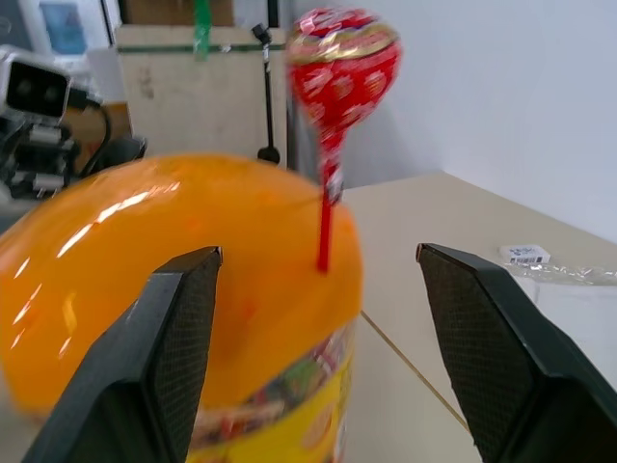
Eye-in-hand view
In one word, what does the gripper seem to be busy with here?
Grasping
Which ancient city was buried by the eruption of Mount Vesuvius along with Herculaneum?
Pompeii was buried along with Herculaneum in 79 AD.
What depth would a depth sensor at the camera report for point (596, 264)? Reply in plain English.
That's 470 mm.
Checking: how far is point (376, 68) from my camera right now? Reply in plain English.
Somewhere near 99 mm.
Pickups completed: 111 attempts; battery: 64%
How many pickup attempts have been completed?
111 attempts
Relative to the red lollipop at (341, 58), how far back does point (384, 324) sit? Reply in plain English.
It's 285 mm deeper.
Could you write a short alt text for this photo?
A red wrapped lollipop stands in front of a glossy orange-topped container, with two black gripper fingers in the foreground.
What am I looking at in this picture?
It's a close-up from a gripper with two black fingers, showing a red lollipop and a shiny orange-topped container on a pale tabletop.
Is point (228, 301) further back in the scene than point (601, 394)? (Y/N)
Y
